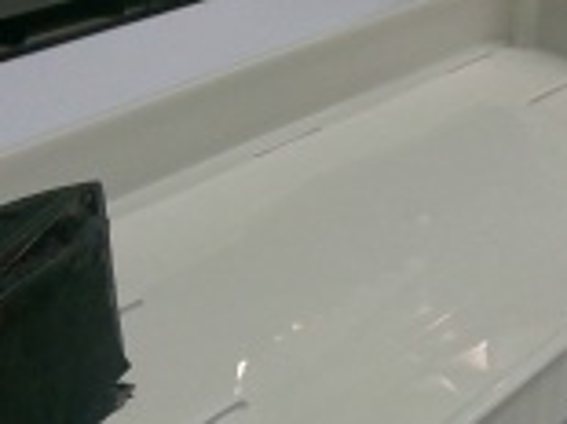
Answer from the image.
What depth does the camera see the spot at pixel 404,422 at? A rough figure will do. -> 22 cm.
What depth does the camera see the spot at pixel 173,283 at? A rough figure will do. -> 29 cm.
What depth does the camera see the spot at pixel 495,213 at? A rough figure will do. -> 30 cm.
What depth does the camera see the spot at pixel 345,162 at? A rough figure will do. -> 34 cm.
